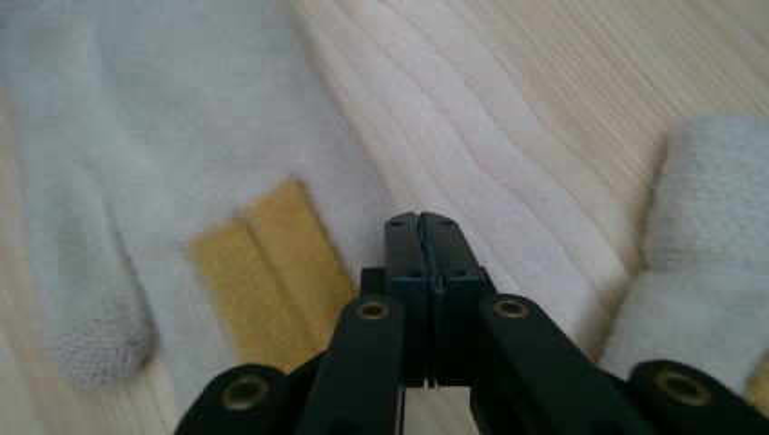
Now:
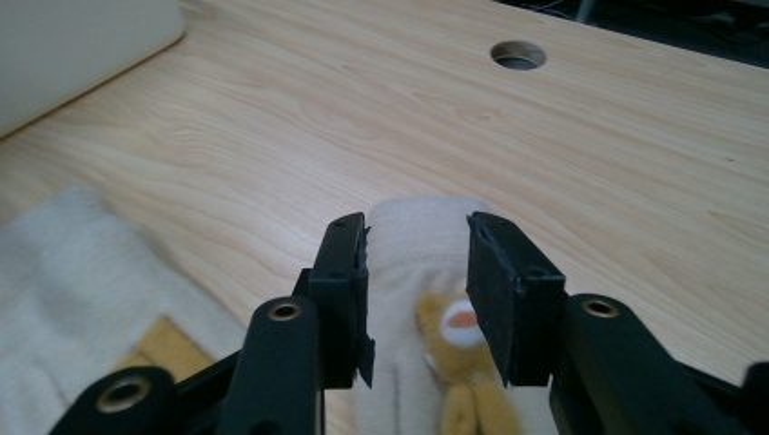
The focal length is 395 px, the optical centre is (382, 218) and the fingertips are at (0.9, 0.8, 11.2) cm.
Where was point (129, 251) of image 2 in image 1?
[262, 26]
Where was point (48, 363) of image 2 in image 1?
[103, 174]
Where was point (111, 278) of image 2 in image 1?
[225, 70]
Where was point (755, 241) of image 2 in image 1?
out of view
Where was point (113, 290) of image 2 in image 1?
[224, 97]
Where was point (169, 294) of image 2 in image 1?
[314, 141]
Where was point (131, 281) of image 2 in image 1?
[257, 91]
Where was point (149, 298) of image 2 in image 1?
[281, 135]
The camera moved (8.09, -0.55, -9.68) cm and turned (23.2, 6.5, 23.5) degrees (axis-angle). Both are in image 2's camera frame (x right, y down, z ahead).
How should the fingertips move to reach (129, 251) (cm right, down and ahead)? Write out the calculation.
Same point in image 1: (262, 26)
Lens distortion: small
Corrected for the turn = (262, 26) rotated by (-23.2, -6.5, -23.5) degrees = (190, 259)
Disparity in x = 190 - 129 = 61 px
Pixels from centre = 190 - 382 = -192 px
Depth = (focal length · move right - pixels from centre · move ahead) / disparity = (395 · 8.09 - (-192) · (-9.68)) / 61 = (3195.55 - 1858.56) / 61 = 1336.99 / 61 = 21.9 cm
Right of the camera = (x - centre x) · depth / focal length = (129 - 382) · 21.9 / 395 = -14.0 cm
Down from the camera = (y - centre y) · depth / focal length = (251 - 218) · 21.9 / 395 = 1.8 cm
Offset = (right, down, depth) - fingertips = (-14.0, 1.8, 21.9) - (0.9, 0.8, 11.2) = (-14.9, 1.0, 10.7) cm
Is that point where the fingertips would close? no
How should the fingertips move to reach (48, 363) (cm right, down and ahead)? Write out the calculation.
Same point in image 1: (103, 174)
Lens distortion: small
Corrected for the turn = (103, 174) rotated by (-23.2, -6.5, -23.5) degrees = (38, 491)
Disparity in y = 491 - 363 = 128 px
Pixels from centre = 491 - 218 = 273 px
Depth = (focal length · move down - pixels from centre · move ahead) / disparity = (395 · (-0.55) - 273 · (-9.68)) / 128 = (-217.25 - (-2642.64)) / 128 = 2425.39 / 128 = 18.9 cm
Right of the camera ≈ -16.2 cm
Down from the camera ≈ 7.0 cm
Offset = (right, down, depth) - fingertips = (-16.2, 7.0, 18.9) - (0.9, 0.8, 11.2) = (-17.1, 6.2, 7.7) cm
Is that point where the fingertips would close? no
